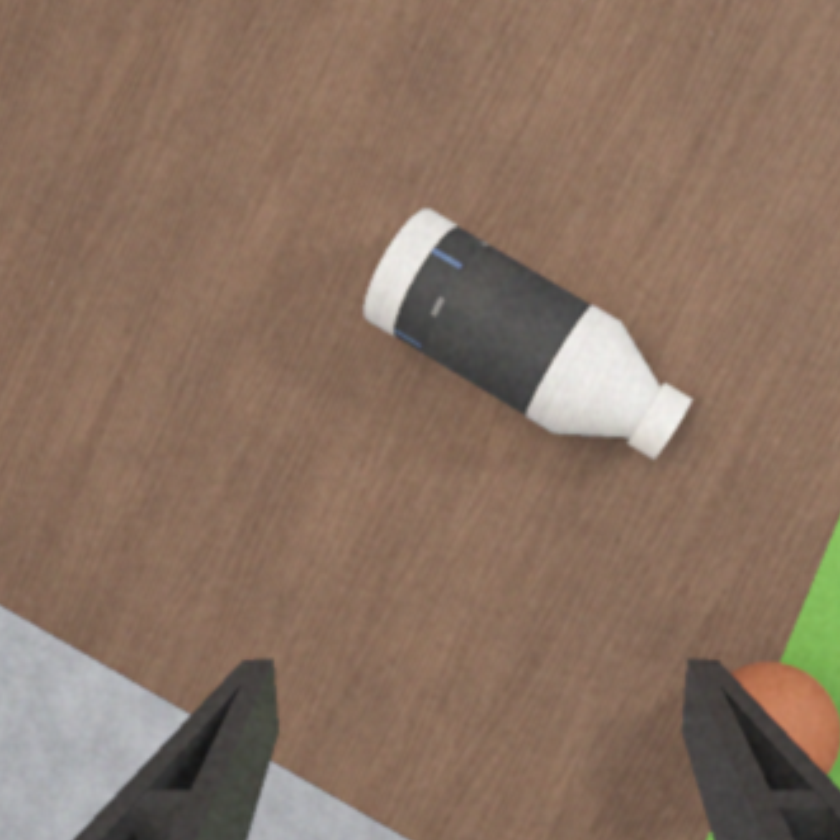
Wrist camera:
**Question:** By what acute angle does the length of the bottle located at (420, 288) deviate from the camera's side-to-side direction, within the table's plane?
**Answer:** 31°.

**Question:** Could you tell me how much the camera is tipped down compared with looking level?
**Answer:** 78°.

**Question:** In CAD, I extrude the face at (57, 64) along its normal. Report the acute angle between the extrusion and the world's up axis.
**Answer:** 0°.

